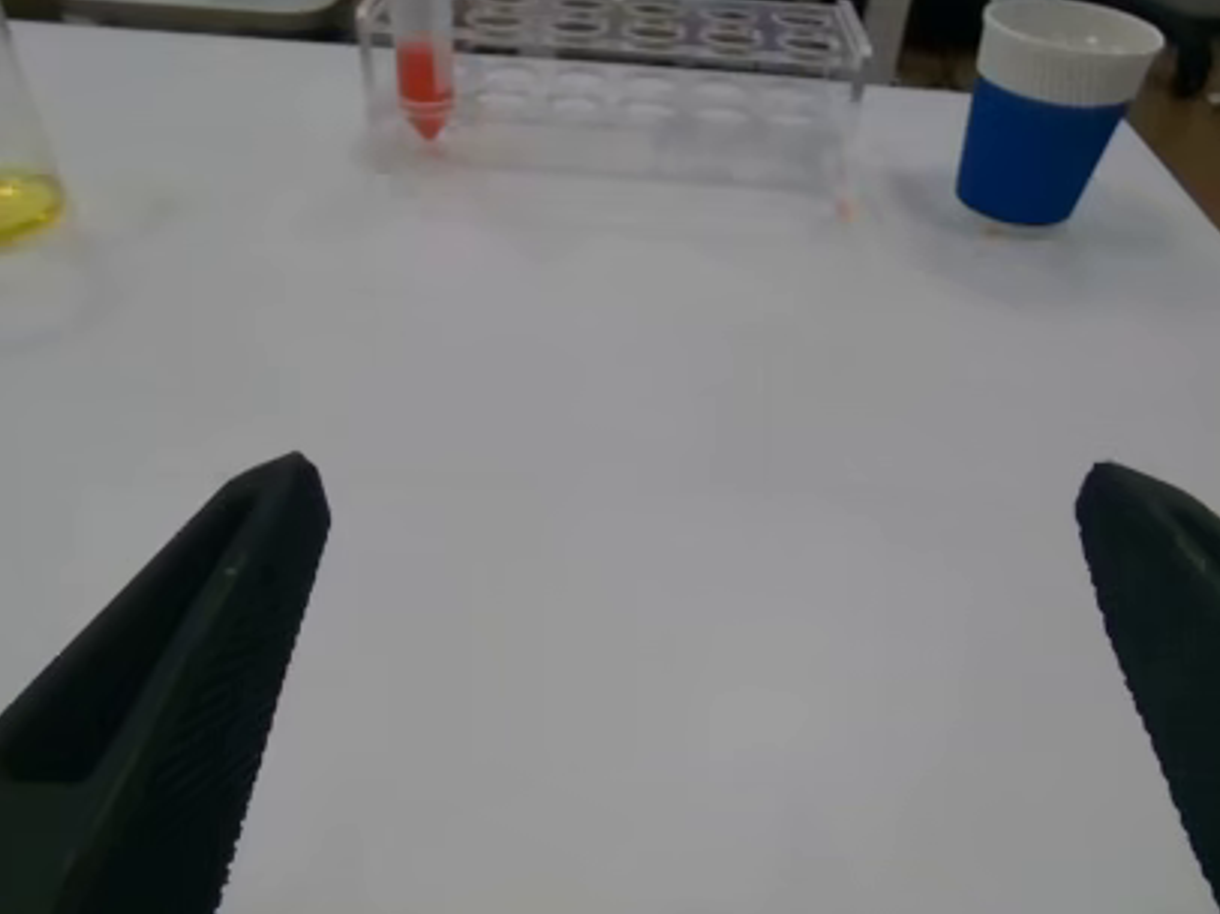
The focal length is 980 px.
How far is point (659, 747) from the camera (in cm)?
26.5
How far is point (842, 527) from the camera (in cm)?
33.0
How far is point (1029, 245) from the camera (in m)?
0.483
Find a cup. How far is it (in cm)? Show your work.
Pixel: (1068, 52)
Edges: (973, 101), (1115, 123)
Apparent size = √((1115 - 973)² + (123 - 101)²) = 144 px
Real size ≈ 6.4 cm
Distance = focal length × real size / apparent size = 980 × 6.4 / 144 = 43.6 cm
